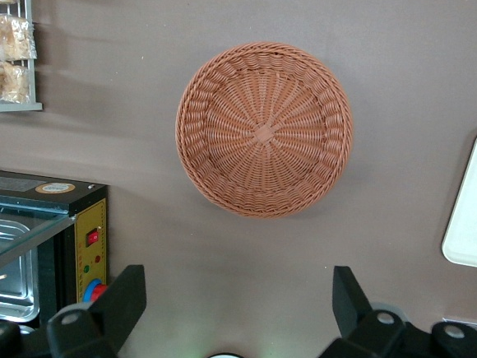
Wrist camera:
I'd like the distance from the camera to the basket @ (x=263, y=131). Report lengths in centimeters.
57.1 centimetres

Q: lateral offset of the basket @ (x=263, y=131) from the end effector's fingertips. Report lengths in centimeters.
right by 1.1 centimetres

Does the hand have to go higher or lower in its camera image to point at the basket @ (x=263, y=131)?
up

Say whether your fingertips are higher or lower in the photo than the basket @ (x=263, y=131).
lower

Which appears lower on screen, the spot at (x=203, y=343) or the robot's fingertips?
the spot at (x=203, y=343)

